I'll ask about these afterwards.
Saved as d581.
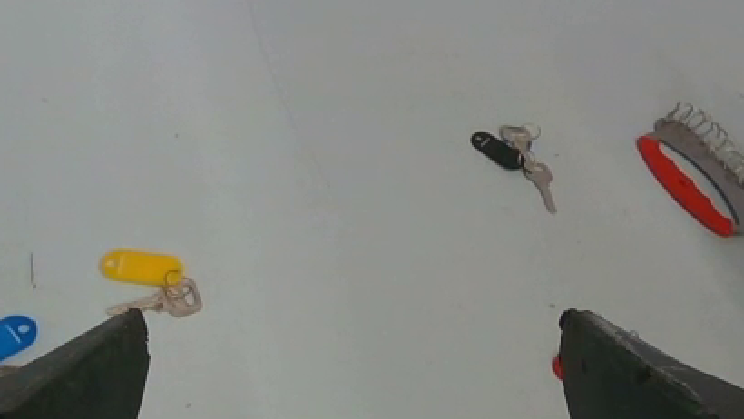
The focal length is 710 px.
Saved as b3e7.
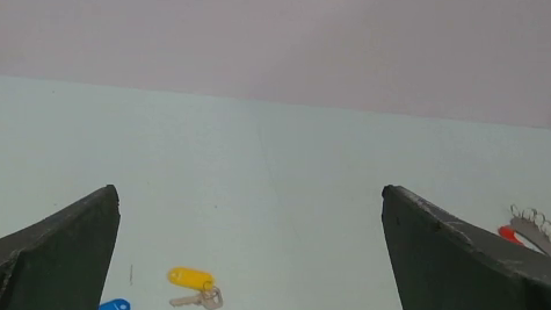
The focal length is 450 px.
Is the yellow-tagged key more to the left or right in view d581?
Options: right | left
left
